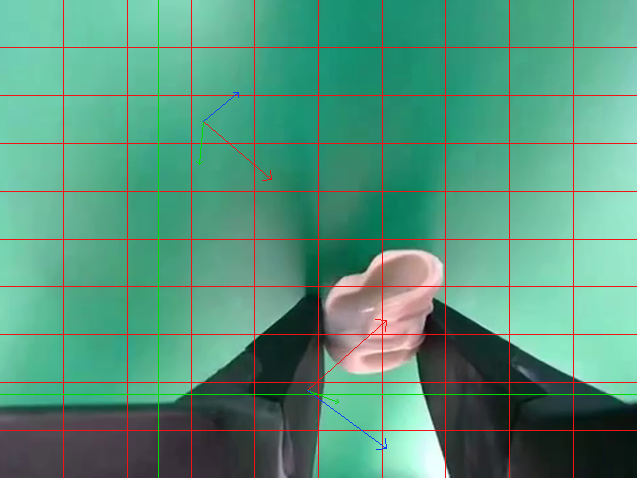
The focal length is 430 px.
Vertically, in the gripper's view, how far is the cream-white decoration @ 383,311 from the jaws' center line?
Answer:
Up 11mm
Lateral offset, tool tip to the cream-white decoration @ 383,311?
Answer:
Right 1mm
